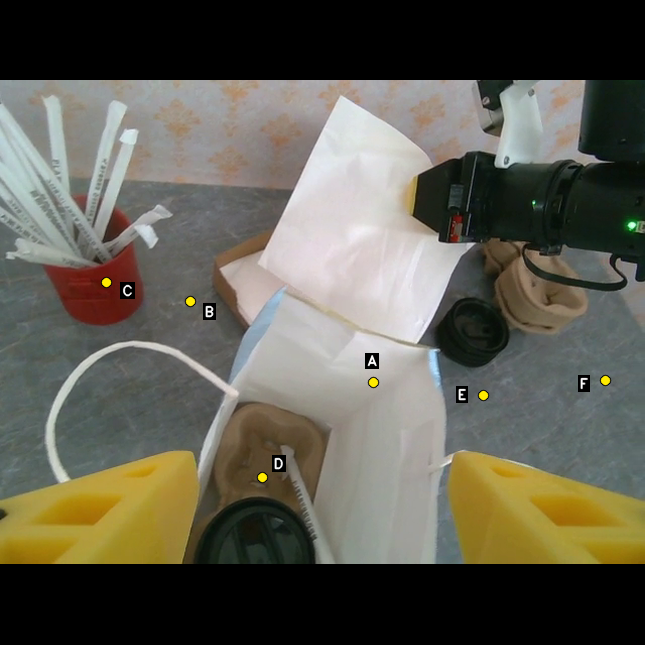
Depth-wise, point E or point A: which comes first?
The nearer one is point A.
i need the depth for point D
About 433 millimetres from the camera.
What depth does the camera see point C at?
I'd say 405 millimetres.
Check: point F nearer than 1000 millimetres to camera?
Yes
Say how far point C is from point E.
My estimate is 504 millimetres.
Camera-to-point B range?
I'd estimate 518 millimetres.
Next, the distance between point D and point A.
Around 205 millimetres.
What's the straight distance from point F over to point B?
Close to 661 millimetres.
